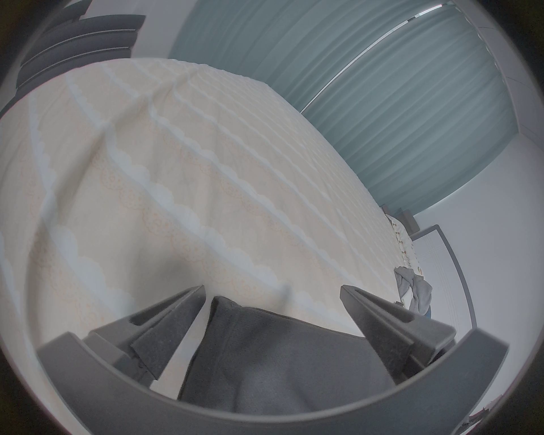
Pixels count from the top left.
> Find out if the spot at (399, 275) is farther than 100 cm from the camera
No.
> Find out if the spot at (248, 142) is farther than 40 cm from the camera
No.
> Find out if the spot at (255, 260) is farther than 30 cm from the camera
No.
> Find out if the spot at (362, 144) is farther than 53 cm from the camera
Yes.
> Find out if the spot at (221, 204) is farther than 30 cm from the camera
No.
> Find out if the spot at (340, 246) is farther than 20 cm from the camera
Yes.
